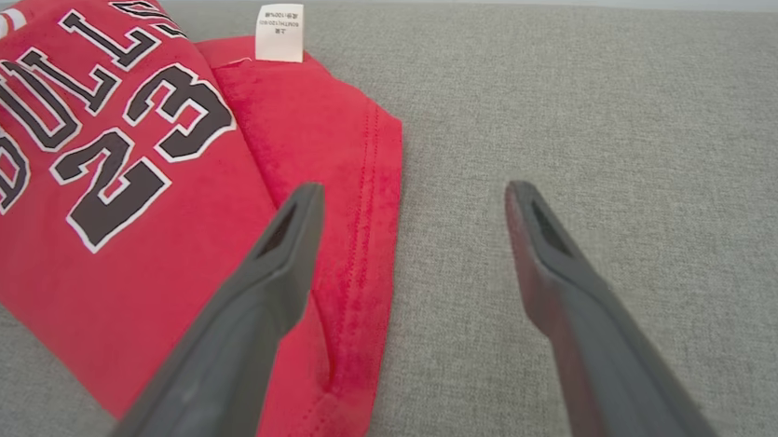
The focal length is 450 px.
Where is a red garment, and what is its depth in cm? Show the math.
Location: (67, 151)
Edges: (47, 346), (190, 43)
Size in pixels = √((190 - 47)² + (346 - 43)²) = 335 px
Physical size ≈ 16.0 cm
Depth = focal length × physical size / size in pixels = 450 × 16.0 / 335 = 21.5 cm
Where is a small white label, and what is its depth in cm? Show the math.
Location: (282, 16)
Edges: (279, 4), (279, 61)
Size in pixels = 61 - 4 = 57 px
Physical size ≈ 2.9 cm
Depth = focal length × physical size / size in pixels = 450 × 2.9 / 57 = 22.9 cm
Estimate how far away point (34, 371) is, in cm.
17.1
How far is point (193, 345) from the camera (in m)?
0.065
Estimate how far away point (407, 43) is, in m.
0.304
